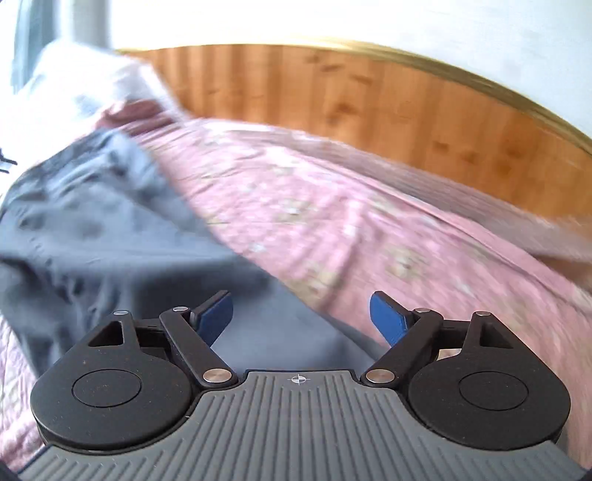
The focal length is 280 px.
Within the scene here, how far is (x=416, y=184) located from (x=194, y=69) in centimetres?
45.0

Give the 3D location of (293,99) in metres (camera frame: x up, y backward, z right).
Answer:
(0.207, -0.367, -0.012)

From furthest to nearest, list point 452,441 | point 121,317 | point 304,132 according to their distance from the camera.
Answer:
point 304,132
point 121,317
point 452,441

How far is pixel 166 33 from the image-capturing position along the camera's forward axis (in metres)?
0.41

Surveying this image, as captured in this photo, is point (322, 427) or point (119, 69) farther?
point (119, 69)

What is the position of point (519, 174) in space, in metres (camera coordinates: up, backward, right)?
(0.081, -0.252, 0.265)

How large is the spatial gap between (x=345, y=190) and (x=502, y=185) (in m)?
0.20

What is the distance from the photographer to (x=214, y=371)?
0.200ft

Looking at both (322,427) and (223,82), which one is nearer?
(322,427)

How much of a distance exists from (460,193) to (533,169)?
0.349ft

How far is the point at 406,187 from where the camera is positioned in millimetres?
314

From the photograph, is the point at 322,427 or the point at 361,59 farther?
the point at 361,59

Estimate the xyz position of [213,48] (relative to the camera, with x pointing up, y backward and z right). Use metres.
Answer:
(0.340, -0.384, -0.156)

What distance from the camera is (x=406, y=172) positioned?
12.81 inches

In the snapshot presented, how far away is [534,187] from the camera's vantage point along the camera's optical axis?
0.25m

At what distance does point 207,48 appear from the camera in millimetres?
389

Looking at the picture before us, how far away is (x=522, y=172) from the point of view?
9.78 inches

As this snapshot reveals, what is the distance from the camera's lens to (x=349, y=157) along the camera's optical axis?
1.156ft

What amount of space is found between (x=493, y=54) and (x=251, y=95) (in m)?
0.36

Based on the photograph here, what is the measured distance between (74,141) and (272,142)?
47.7 cm

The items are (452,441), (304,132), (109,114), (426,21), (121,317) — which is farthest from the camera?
(109,114)

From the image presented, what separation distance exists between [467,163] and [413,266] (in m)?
0.16

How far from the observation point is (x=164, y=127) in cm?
50.2
